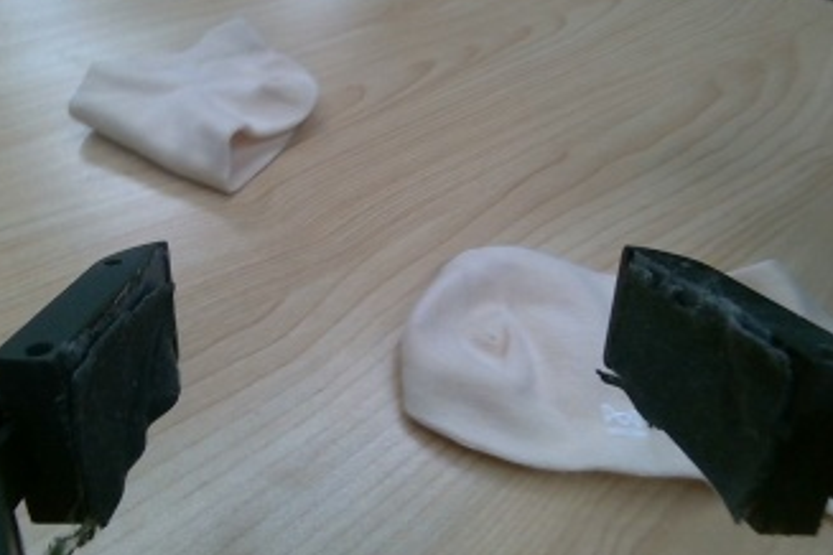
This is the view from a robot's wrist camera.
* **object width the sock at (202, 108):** 7.7 cm.
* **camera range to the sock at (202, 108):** 22.6 cm.
